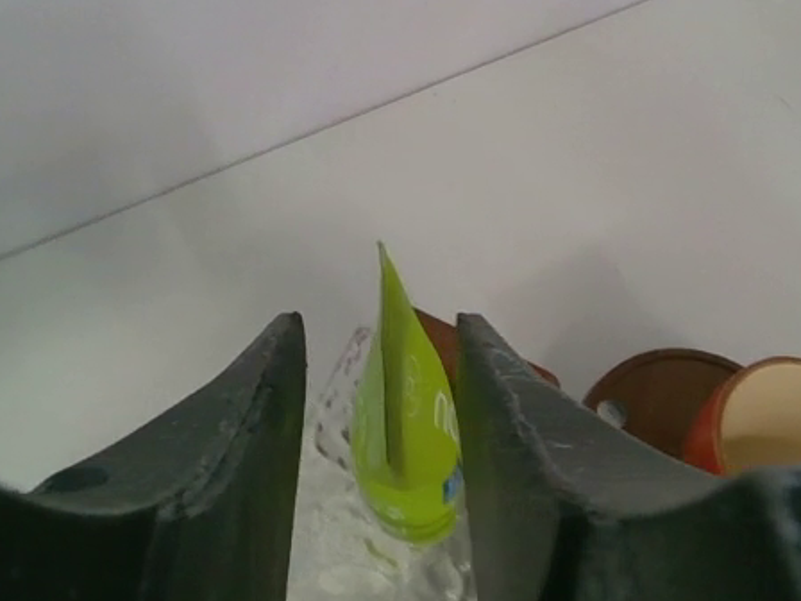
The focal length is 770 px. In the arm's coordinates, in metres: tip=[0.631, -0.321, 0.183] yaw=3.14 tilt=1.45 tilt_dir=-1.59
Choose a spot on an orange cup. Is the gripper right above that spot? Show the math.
Orange cup: at (787, 415)
Where the gripper would land: (380, 330)
Gap right in the picture ≈ 0.141 m
Gap up in the picture ≈ 0.018 m (as if seen from straight overhead; perspective puts the point's pixel below the landing spot)
Picture right, in the arm's axes = (cos(yaw), sin(yaw)) = (cos(3.14), sin(3.14)) = (-1.000, 0.002)
Picture up, in the arm's axes = (-sin(yaw), cos(yaw)) = (-0.002, -1.000)
Move = gap right × picture right + gap up × picture up = 0.141 × (-1.000, 0.002) + 0.018 × (-0.002, -1.000) = (-0.141, -0.018) m
Goal = tip + move = (0.631, -0.321) + (-0.141, -0.018) = (0.490, -0.339) m
Length of the move = √((-0.141)² + (-0.018)²) = 0.142 m
Lined up (within 0.02 m)? 0.142 ≥ 0.02, so no
